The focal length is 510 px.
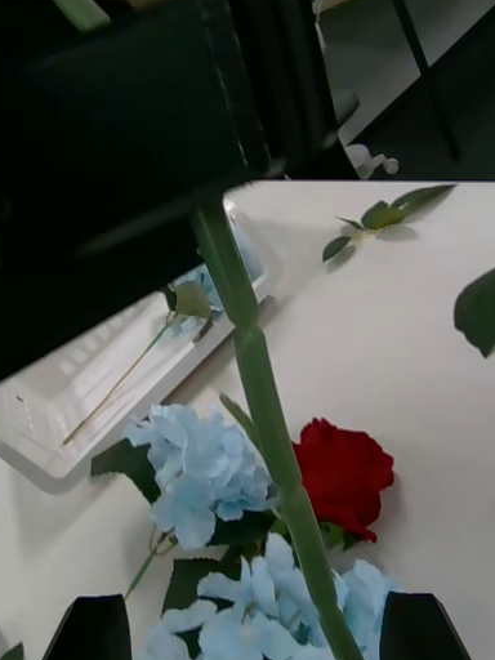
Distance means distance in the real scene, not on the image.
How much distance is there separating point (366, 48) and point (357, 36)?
71 mm

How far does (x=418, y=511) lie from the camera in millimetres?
318

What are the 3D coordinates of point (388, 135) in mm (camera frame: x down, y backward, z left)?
(-907, -2422, -661)

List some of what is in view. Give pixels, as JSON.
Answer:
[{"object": "stem", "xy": [279, 441]}]

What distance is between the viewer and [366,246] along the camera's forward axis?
22.22 inches

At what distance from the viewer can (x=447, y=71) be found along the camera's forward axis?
99.70 inches

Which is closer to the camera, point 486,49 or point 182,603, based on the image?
point 182,603

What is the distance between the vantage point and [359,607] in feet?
0.81

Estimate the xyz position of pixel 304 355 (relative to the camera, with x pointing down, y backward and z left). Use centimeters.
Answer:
(2.5, -49.5, -5.6)

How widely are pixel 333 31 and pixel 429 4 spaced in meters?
0.57

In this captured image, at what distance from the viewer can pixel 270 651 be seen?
0.21 meters

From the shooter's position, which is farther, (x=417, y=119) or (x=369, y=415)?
(x=417, y=119)

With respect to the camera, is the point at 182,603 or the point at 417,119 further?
the point at 417,119

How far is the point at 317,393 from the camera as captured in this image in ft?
1.46

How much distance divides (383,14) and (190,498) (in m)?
2.69

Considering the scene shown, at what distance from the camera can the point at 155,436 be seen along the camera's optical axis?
0.38m

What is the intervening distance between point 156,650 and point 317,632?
3.17 inches

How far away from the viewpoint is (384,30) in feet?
7.98
